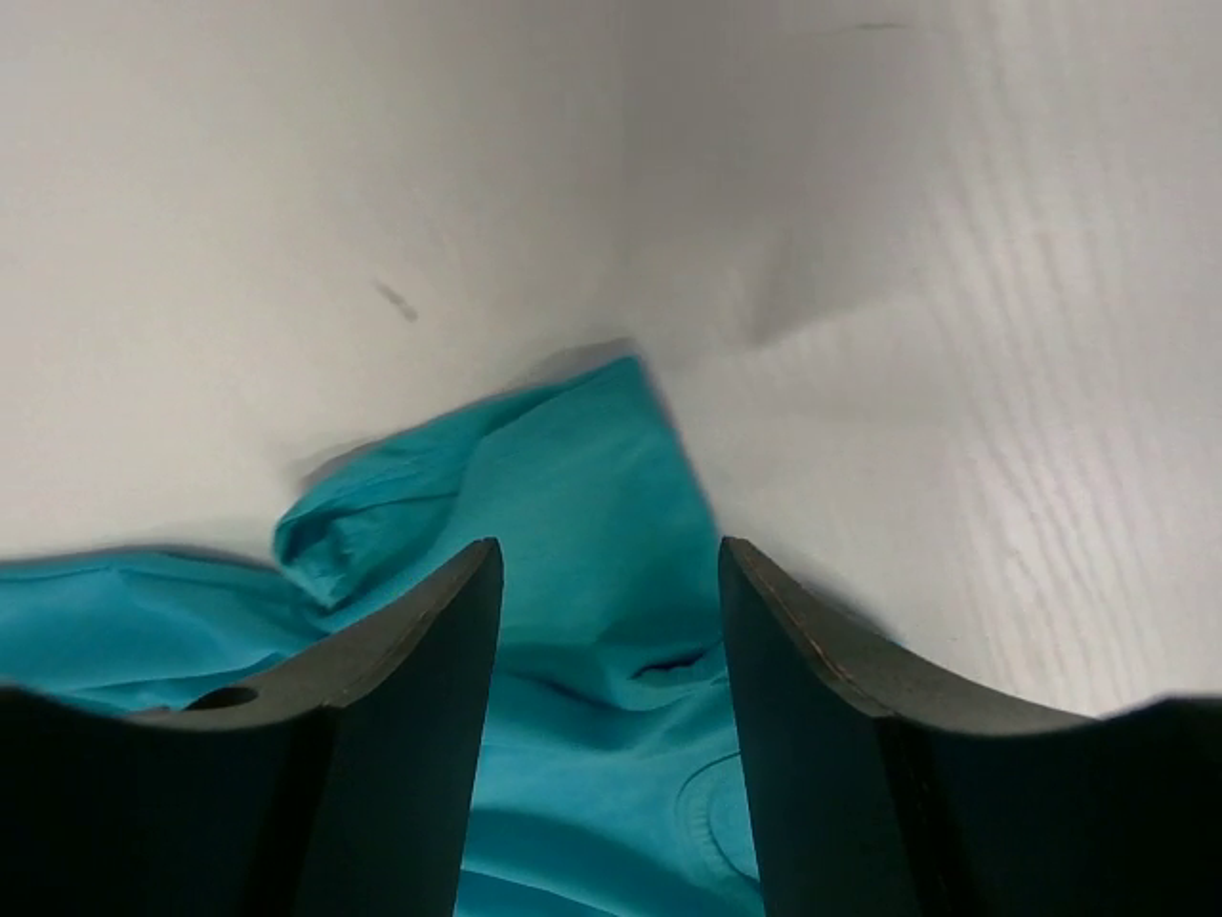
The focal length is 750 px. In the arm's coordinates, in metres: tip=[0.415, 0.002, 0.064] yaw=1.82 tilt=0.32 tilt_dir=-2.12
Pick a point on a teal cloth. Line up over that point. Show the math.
Teal cloth: at (608, 810)
Where the gripper would land: (653, 420)
Error right in the image ~ -0.015 m
Error up in the image ~ -0.207 m
Image right, in the arm's axes = (cos(yaw), sin(yaw)) = (cos(1.82), sin(1.82)) = (-0.247, 0.969)
Image up, in the arm's axes = (-sin(yaw), cos(yaw)) = (-0.969, -0.247)
Move = error right * image right + error up * image up = -0.015 * (-0.247, 0.969) + (-0.207) * (-0.969, -0.247) = (0.204, 0.037) m
Goal = tip + move = (0.415, 0.002) + (0.204, 0.037) = (0.619, 0.039) m
Length of the move = sqrt(0.204**2 + 0.037**2) = 0.207 m
Lined up to begin with (within 0.02 m)? 0.207 >= 0.02, so no
